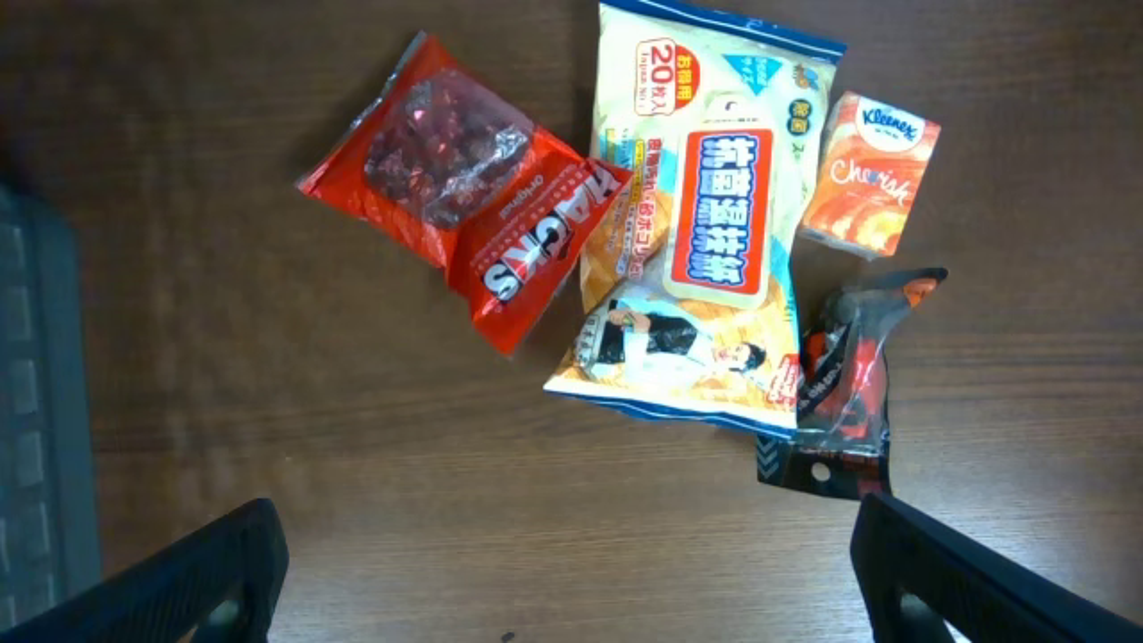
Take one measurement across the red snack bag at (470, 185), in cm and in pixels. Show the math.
True size ≈ 13.7 cm
Edge pixels: (371, 105), (571, 266)
Apparent size = sqrt((571 - 371)^2 + (266 - 105)^2) = 257 px
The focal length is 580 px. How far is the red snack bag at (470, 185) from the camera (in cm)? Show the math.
Distance from the camera = focal length * true size / apparent size = 580 * 13.7 / 257 = 30.9 cm
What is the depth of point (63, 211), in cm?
34.0
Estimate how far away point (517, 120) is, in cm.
30.1
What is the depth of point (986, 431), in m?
0.328
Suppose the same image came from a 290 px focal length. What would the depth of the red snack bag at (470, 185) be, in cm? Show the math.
Distance from the camera = focal length * true size / apparent size = 290 * 13.7 / 257 = 15.5 cm
